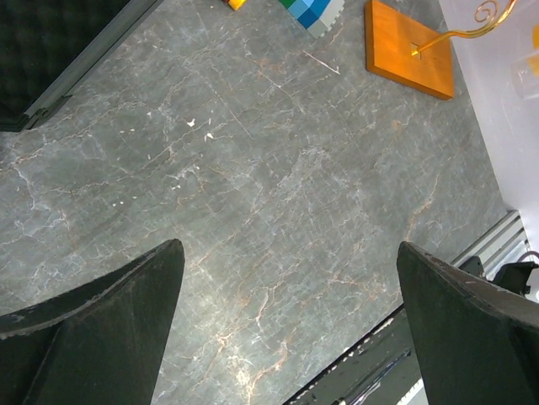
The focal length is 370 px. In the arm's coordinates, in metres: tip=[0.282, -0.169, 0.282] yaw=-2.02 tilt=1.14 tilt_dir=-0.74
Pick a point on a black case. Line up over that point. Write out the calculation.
Black case: at (18, 48)
Spot straight below the gripper: (154, 262)
Offset right in the picture ~ -0.123 m
Offset up in the picture ~ 0.157 m
Picture right, in the arm's axes = (cos(yaw), sin(yaw)) = (cos(-2.02), sin(-2.02)) = (-0.434, -0.901)
Picture up, in the arm's axes = (-sin(yaw), cos(yaw)) = (0.901, -0.434)
Move = offset right * picture right + offset up * picture up = -0.123 * (-0.434, -0.901) + 0.157 * (0.901, -0.434) = (0.195, 0.043) m
New position = tip + move = (0.282, -0.169) + (0.195, 0.043) = (0.477, -0.126) m
Length of the move = sqrt(0.195**2 + 0.043**2) = 0.200 m
Lined up before moving (within 0.02 m)? 0.200 >= 0.02, so no
